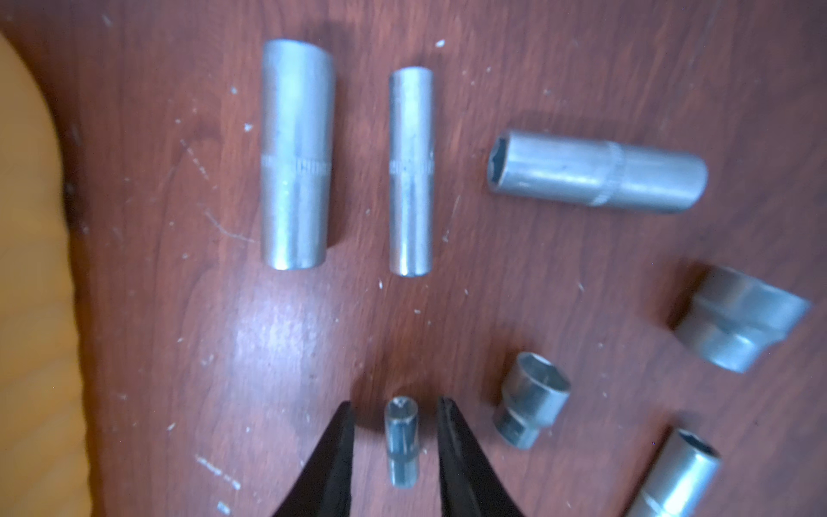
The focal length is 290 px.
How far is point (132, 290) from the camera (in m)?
0.089
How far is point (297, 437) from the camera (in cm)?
10.0
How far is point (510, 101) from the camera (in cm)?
7.7
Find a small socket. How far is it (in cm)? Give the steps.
Position in the image: (402, 443)
Edges: (400, 396), (404, 489)
Span in the image = sqrt((404 - 400)^2 + (489 - 396)^2) = 93 px
Real span ≈ 3.0 cm
Distance = focal length * real span / span in the image = 290 * 3.0 / 93 = 9.4 cm
